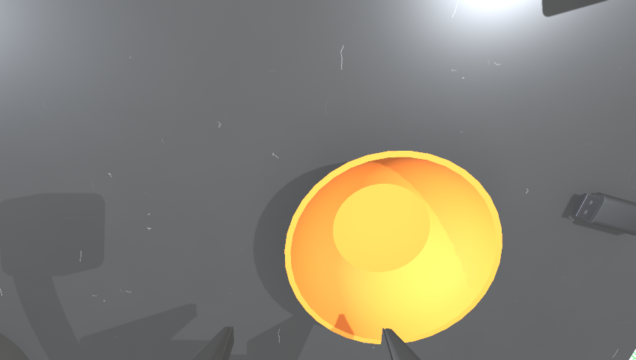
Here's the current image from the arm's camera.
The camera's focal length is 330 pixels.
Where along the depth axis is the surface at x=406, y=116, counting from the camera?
~18.2 centimetres
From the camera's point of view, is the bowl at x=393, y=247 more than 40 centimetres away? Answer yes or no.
no
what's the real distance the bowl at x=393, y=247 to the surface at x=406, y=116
~7.8 centimetres
